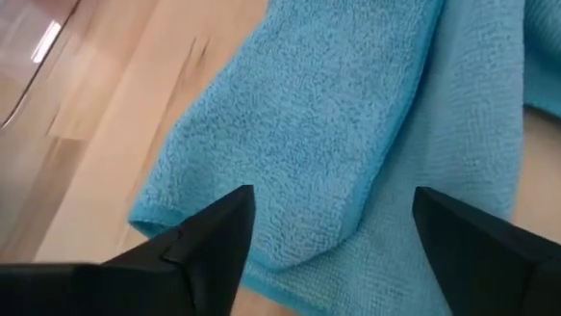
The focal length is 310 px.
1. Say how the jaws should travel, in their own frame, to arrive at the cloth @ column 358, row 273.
right 0.9 centimetres, down 3.5 centimetres, forward 0.3 centimetres
